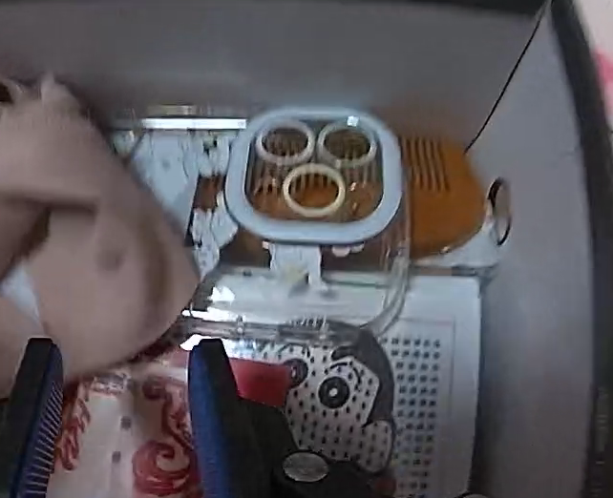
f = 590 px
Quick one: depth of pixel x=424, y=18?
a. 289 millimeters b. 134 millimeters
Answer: b
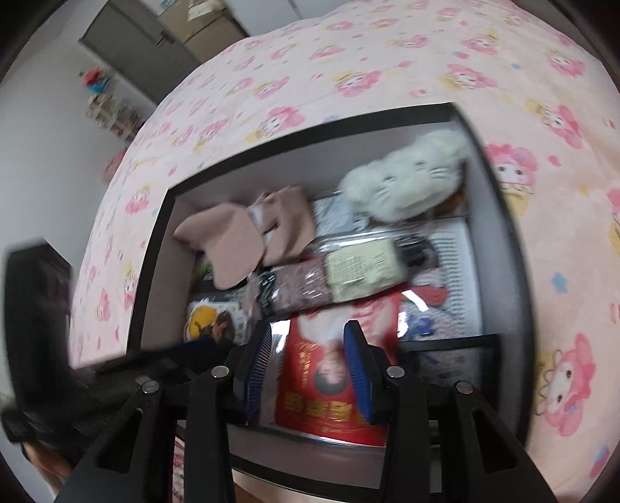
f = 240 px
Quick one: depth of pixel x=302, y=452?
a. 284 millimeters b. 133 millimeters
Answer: b
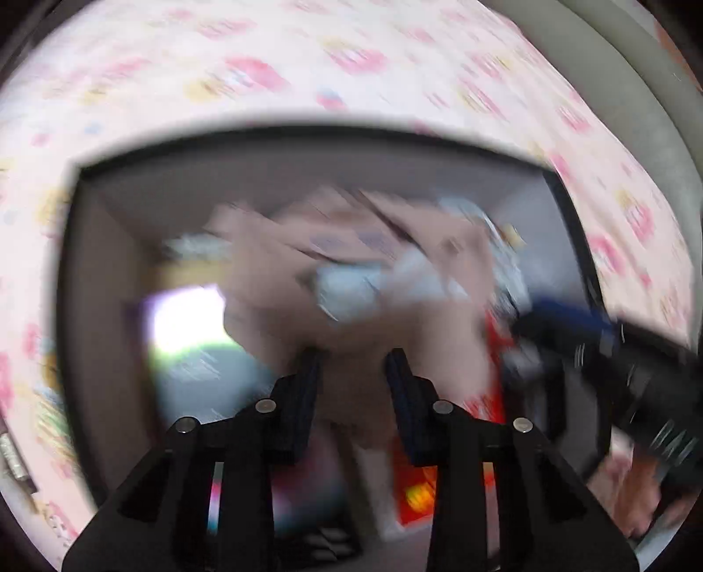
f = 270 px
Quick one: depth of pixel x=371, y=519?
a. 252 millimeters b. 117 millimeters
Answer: b
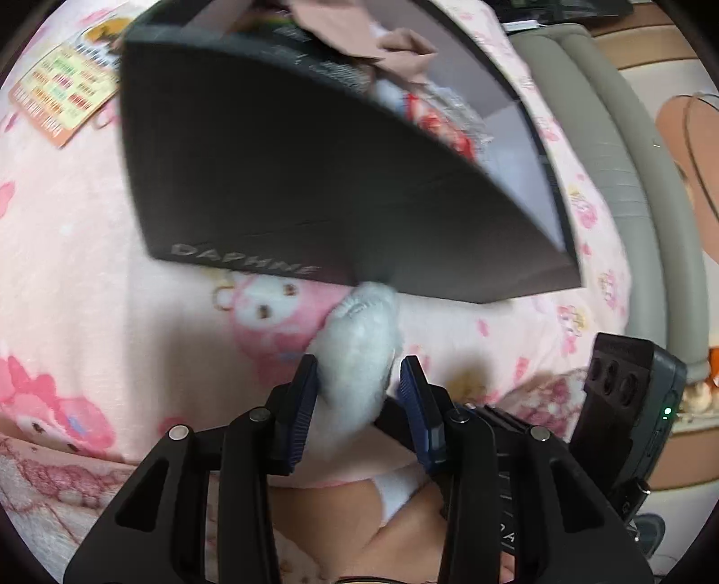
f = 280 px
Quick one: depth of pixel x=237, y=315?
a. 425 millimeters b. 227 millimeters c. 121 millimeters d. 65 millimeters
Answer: c
